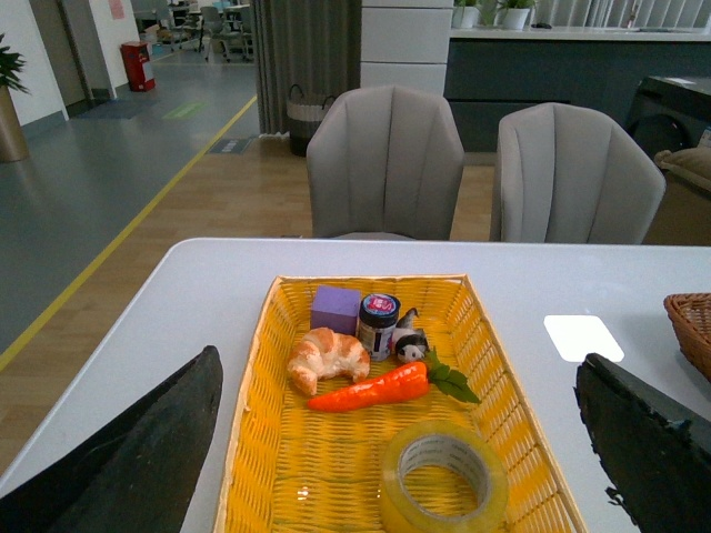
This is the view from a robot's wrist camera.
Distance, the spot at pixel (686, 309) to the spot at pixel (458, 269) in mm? 339mm
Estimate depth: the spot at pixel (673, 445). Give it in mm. 73mm
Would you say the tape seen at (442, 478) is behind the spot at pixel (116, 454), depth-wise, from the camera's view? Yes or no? yes
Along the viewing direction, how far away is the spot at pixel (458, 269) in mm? 799mm
